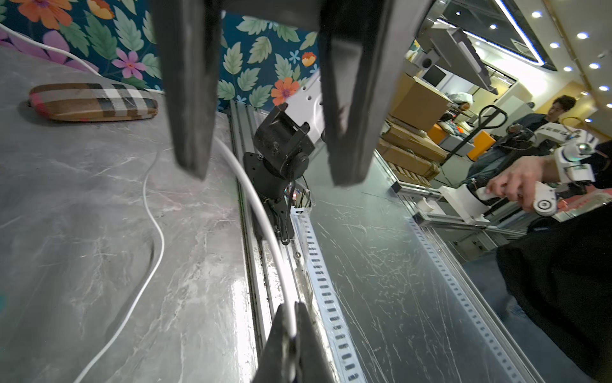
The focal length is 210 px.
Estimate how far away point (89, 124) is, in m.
0.350
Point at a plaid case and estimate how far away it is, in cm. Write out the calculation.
Location: (100, 101)
Edge pixels: (92, 83), (93, 121)
Size in pixels = sqrt((93 - 92)^2 + (121 - 83)^2) = 38 px
Real size ≈ 6.2 cm
Distance from the camera = focal length * real size / size in pixels = 210 * 6.2 / 38 = 34.3 cm
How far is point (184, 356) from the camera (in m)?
0.217
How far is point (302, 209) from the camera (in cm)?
44.5
